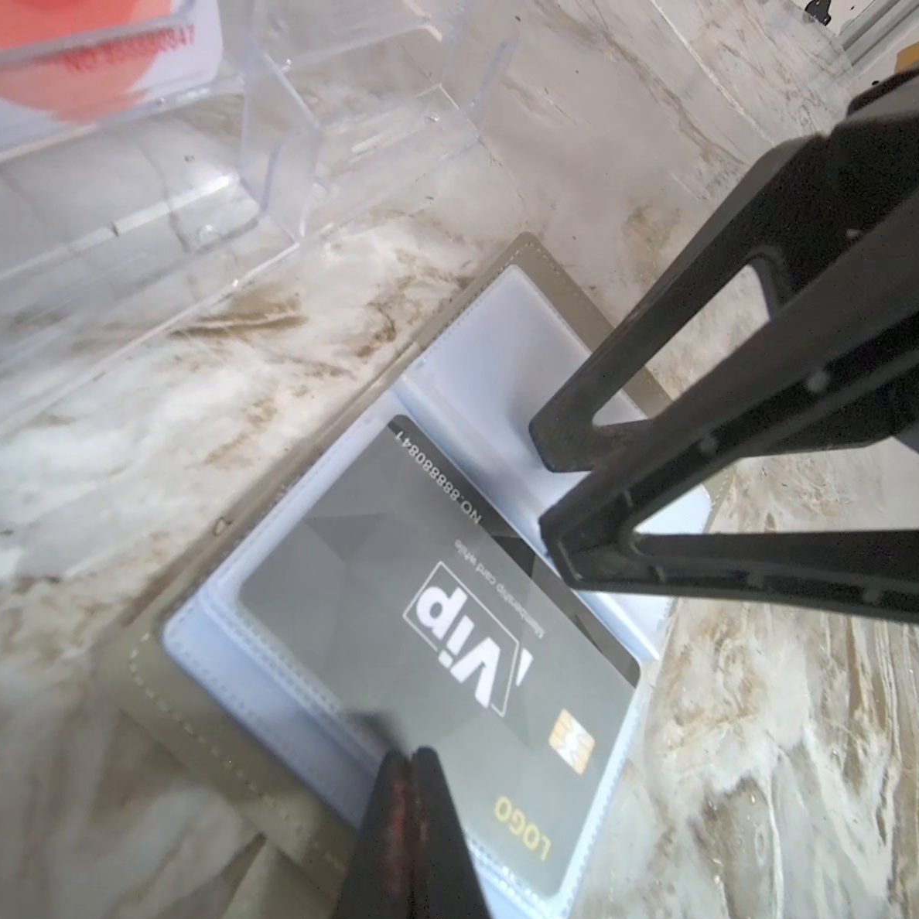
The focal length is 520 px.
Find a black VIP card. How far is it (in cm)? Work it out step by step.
Pixel: (404, 594)
Edges: (316, 503), (598, 787)
Apparent size = sqrt((598 - 316)**2 + (787 - 503)**2) = 400 px
Physical size ~ 8.8 cm
Distance from the camera = focal length * physical size / apparent size = 520 * 8.8 / 400 = 11.4 cm
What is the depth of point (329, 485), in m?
0.11
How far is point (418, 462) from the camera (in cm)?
12.6
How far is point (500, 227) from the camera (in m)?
0.18
